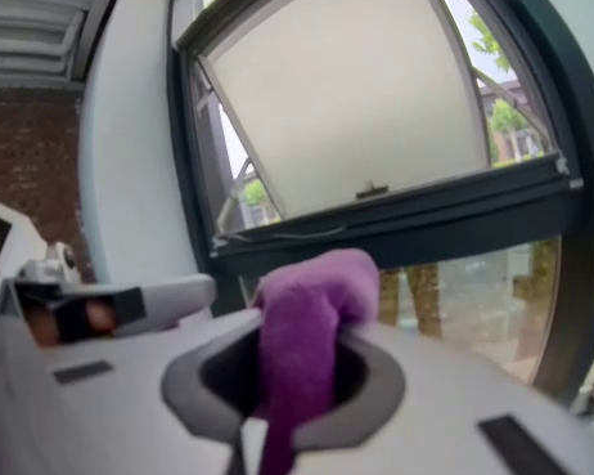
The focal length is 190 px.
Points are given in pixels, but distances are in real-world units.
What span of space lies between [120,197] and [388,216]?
59.9 cm

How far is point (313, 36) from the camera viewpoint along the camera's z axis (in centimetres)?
41.3

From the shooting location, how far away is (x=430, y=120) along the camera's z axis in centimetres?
43.1

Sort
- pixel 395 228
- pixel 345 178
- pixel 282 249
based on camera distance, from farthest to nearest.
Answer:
pixel 345 178 → pixel 282 249 → pixel 395 228

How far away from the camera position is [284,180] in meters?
0.73

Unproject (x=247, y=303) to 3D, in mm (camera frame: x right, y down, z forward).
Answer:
(-171, 233, 657)

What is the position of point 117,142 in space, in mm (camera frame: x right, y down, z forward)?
(-480, -245, 358)

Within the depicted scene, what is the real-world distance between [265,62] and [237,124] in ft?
0.83

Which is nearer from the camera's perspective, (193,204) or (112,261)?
(112,261)

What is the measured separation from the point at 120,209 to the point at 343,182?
67.1cm

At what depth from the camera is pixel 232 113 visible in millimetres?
637

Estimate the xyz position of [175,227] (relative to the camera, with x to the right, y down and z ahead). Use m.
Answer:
(-0.356, -0.024, 0.507)

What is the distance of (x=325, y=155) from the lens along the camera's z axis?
61.2cm

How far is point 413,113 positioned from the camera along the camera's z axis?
0.44 meters

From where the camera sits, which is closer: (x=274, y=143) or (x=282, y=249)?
(x=282, y=249)

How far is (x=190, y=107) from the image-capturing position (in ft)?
1.61

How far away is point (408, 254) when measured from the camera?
1.014 feet

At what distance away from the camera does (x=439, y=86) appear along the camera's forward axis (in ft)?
1.22

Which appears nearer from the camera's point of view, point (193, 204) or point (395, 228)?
point (395, 228)

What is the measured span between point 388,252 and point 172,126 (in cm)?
70.3

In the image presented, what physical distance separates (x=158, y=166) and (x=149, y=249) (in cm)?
24.6

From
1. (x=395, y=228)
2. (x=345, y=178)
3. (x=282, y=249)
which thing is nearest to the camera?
(x=395, y=228)

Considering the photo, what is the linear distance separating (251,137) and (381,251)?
63.4 cm
